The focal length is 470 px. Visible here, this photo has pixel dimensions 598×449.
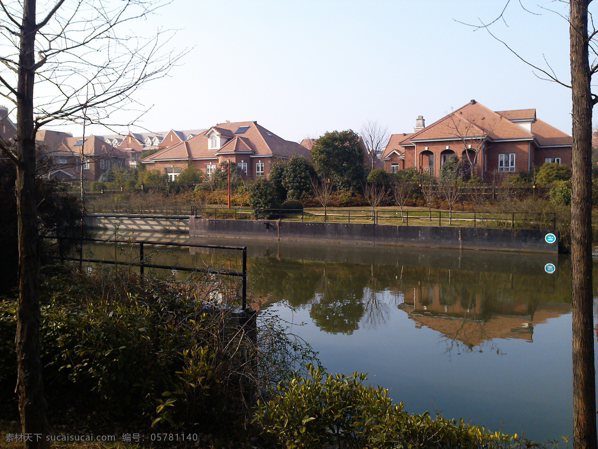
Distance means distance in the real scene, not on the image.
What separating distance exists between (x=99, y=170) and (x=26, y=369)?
190ft

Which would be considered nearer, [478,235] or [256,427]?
[256,427]

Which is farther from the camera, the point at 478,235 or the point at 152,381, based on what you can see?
the point at 478,235

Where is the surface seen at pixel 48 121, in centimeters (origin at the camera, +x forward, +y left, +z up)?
(332, 177, 73)

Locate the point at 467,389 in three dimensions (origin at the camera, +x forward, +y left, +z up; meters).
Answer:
(6.13, -2.20, -2.15)

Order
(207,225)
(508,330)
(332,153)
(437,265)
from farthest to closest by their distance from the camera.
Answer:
(332,153)
(207,225)
(437,265)
(508,330)

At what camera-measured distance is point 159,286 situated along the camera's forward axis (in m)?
5.14

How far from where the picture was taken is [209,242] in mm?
25953

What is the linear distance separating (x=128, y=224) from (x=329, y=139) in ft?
51.3

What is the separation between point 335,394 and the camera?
337 centimetres

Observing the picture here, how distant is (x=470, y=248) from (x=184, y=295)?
1830 centimetres

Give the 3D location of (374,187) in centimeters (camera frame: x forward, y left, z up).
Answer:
(3338, -538, 259)

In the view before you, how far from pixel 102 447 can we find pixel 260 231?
75.4 ft

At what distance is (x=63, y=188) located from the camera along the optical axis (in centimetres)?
724

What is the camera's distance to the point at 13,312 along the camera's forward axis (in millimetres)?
4082

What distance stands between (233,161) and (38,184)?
3905 centimetres

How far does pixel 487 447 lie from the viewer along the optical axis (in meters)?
2.99

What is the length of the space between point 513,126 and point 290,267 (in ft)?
89.6

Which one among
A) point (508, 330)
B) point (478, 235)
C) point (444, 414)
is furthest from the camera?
point (478, 235)

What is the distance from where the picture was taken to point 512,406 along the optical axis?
5621mm

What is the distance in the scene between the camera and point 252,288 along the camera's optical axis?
1197 cm

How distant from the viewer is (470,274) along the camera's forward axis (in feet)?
50.3

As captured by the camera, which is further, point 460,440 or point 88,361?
point 88,361
